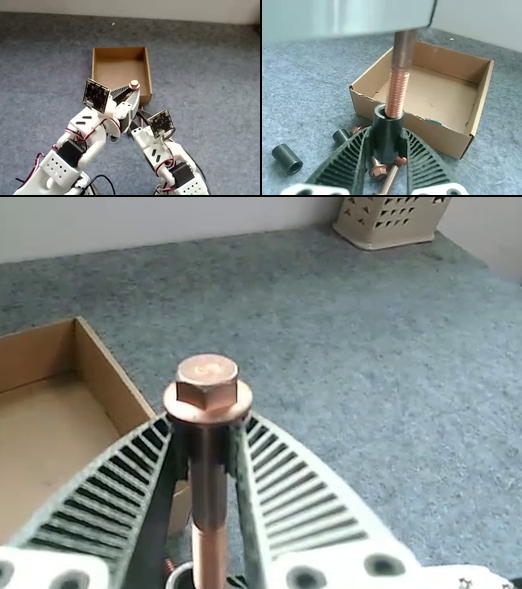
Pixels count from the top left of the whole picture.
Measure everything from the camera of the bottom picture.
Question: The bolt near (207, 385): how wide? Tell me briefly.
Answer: Best guess: 0.6 inches.

